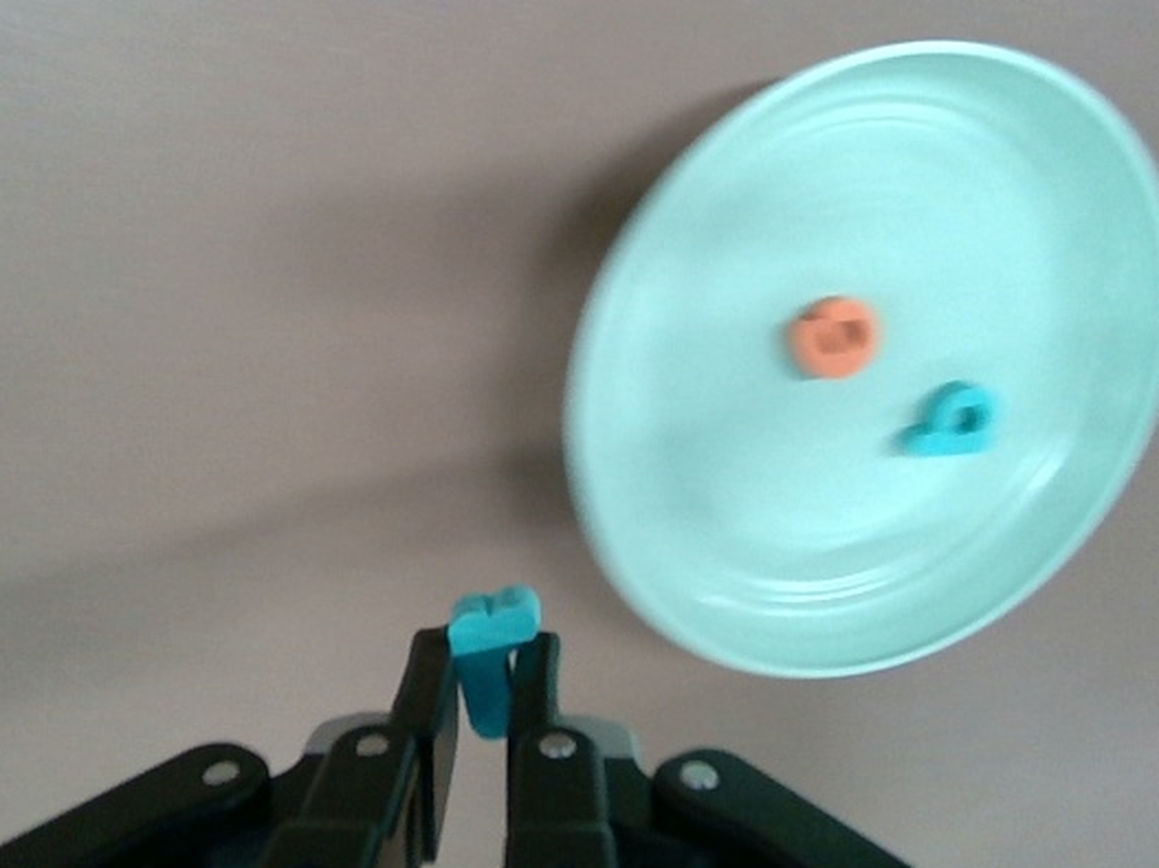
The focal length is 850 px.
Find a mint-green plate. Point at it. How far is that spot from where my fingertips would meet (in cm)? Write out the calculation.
Where the fingertips would meet: pixel (490, 684), depth ~ 16.4 cm
Mint-green plate: pixel (953, 185), depth ~ 25.8 cm
Ahead = object depth - fingertip depth = 25.8 - 16.4 = 9.4 cm
Right of the fingertips ~ 13.5 cm
Down from the fingertips ~ -11.8 cm
Distance = sqrt(ahead**2 + right**2 + down**2) = sqrt(9.4**2 + 13.5**2 + (-11.8)**2) = 20.2 cm
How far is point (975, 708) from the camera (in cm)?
33.6
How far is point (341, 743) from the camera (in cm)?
11.8
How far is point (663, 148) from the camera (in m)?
0.243
